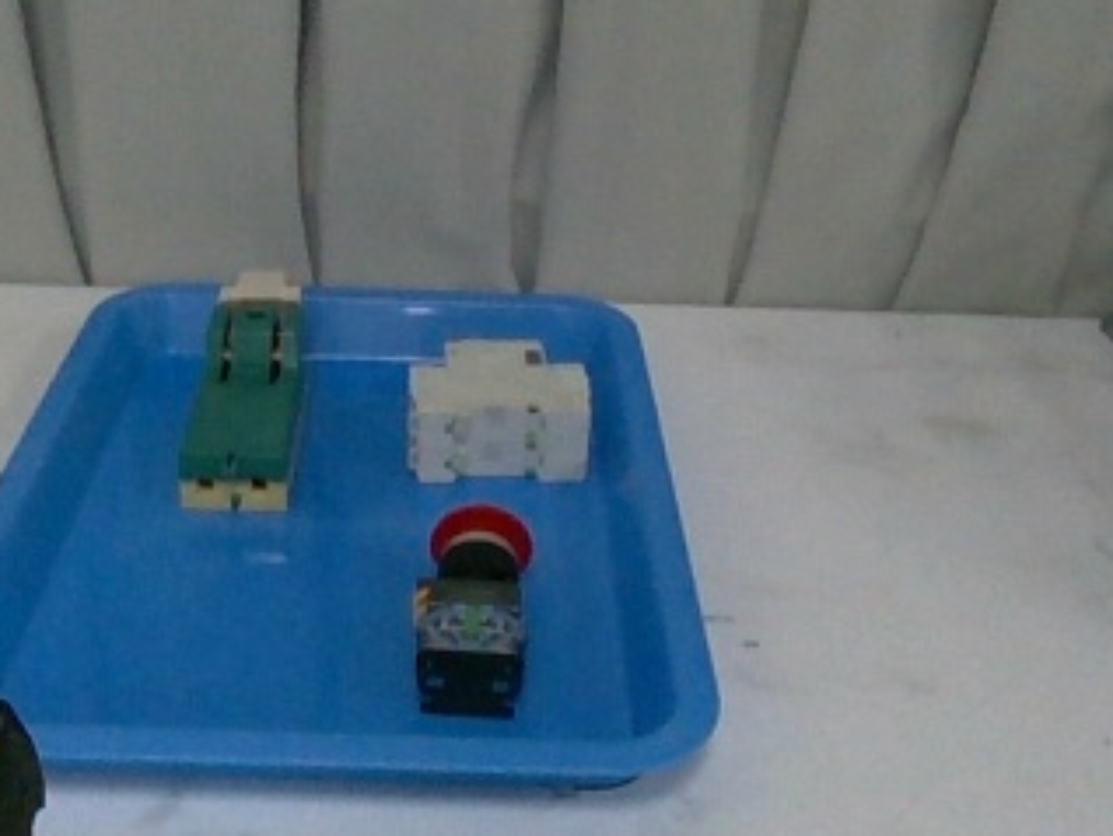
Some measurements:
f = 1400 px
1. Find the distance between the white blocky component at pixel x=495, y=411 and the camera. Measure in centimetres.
around 58.5 centimetres
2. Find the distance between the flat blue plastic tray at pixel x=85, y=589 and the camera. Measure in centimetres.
around 53.3 centimetres
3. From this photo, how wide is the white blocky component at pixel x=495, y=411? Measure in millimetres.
around 75 millimetres
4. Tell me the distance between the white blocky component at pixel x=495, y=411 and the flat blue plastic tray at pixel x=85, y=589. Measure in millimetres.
around 180 millimetres
